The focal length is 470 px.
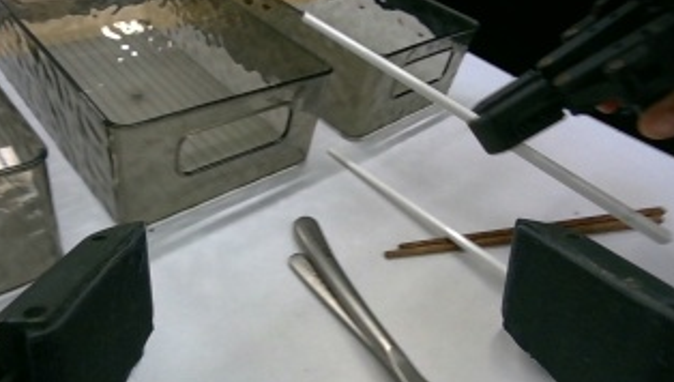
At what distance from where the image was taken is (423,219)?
33.8cm

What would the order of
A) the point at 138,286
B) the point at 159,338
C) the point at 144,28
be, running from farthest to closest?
the point at 144,28 > the point at 159,338 > the point at 138,286

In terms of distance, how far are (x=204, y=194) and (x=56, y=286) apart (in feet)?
0.74

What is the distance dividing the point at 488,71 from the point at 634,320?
533mm

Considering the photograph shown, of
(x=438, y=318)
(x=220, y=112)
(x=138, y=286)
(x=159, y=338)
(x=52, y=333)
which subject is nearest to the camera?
(x=52, y=333)

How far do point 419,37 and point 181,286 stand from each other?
0.35m

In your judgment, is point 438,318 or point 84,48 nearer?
point 438,318

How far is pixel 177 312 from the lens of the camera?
233 mm

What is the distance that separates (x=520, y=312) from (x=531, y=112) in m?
0.17

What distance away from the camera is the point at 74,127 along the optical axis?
0.843ft

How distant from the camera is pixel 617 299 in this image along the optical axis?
0.245ft

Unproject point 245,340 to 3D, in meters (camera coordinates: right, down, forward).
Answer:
(-0.047, 0.077, 0.232)

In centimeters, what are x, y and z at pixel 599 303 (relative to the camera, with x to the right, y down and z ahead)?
(4.2, 1.8, 7.8)

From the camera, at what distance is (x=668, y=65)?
0.708ft

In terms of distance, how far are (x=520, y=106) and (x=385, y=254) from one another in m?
0.12

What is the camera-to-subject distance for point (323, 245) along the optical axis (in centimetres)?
28.6

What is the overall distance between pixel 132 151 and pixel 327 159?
16.7 centimetres

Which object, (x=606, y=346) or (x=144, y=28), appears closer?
(x=606, y=346)

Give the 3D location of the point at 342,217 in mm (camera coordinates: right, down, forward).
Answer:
(3, 19, 319)

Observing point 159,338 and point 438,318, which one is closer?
point 159,338

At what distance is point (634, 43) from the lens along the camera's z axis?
8.63 inches

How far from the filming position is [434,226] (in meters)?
0.34

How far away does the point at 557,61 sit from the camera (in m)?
0.24
